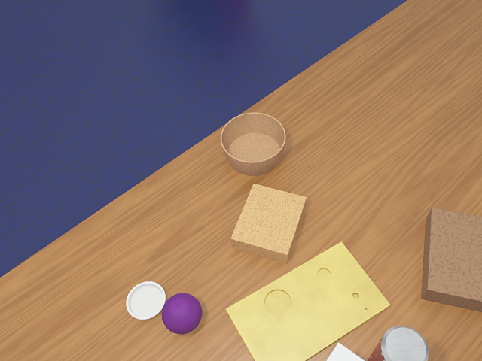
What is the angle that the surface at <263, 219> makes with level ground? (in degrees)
about 0 degrees

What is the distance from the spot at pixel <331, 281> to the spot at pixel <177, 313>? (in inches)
about 9.1 inches

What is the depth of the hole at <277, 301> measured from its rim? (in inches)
about 0.2 inches

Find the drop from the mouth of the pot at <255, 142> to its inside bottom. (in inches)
about 1.8 inches

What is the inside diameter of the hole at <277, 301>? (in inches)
about 1.6 inches

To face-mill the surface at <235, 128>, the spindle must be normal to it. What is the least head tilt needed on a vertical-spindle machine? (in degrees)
about 81 degrees

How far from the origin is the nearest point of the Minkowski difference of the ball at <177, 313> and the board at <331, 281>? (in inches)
about 1.4 inches

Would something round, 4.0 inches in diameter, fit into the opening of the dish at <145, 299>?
no

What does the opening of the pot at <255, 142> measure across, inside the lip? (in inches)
about 4.3 inches

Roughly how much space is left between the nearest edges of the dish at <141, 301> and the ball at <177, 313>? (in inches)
about 0.5 inches

